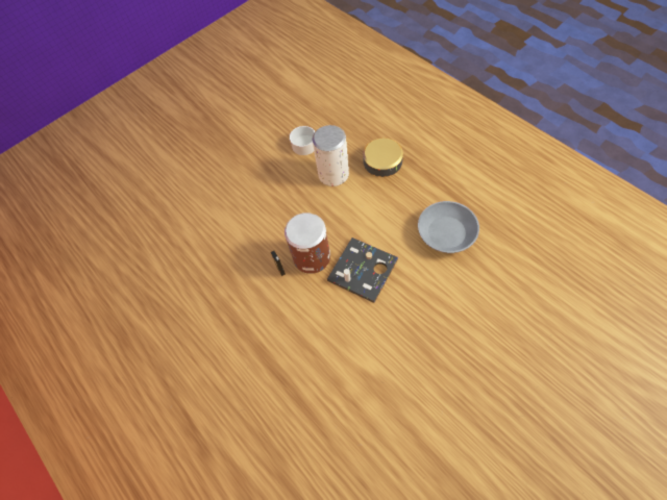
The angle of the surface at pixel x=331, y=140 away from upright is 90°.
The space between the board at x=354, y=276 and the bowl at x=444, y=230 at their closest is 5.7 centimetres.
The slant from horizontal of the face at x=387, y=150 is 0°.
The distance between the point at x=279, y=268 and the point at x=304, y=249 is 8.9 centimetres.
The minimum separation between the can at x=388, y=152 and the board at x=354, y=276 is 16.1 centimetres.
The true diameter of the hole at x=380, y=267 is 2.6 centimetres.
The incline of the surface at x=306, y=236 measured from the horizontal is 0°.
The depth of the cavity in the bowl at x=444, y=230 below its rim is 2.3 centimetres.
